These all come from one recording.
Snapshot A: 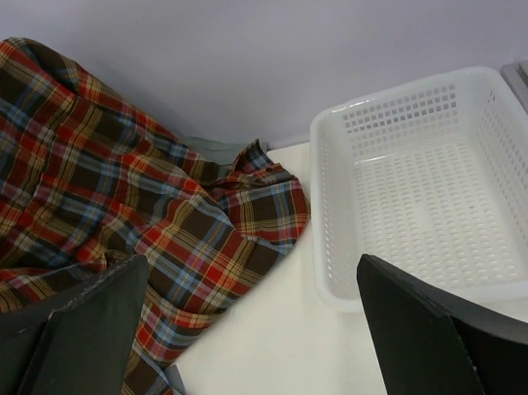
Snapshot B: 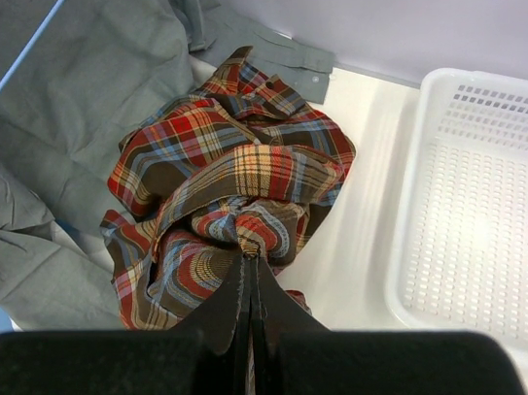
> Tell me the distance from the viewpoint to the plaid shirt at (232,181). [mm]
242
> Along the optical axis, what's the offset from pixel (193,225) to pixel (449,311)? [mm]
230
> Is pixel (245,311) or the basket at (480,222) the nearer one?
pixel (245,311)
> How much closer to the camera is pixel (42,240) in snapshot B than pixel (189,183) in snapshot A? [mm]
184
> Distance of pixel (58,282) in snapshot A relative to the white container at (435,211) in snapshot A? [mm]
550
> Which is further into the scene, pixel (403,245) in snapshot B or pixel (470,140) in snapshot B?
pixel (470,140) in snapshot B
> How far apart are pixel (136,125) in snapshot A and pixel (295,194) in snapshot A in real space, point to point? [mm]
302
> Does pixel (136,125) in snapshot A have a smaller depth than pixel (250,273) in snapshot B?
nope
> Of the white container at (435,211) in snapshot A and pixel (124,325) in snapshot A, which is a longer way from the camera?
white container at (435,211) in snapshot A
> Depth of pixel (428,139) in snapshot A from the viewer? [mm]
608
